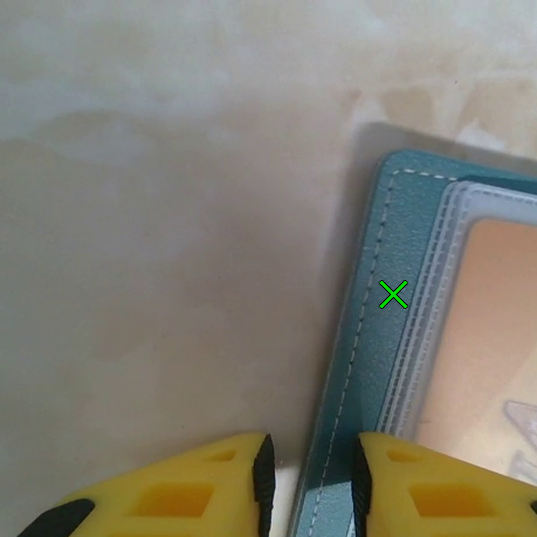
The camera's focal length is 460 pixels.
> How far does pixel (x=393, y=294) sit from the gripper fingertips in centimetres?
~3.7 centimeters.
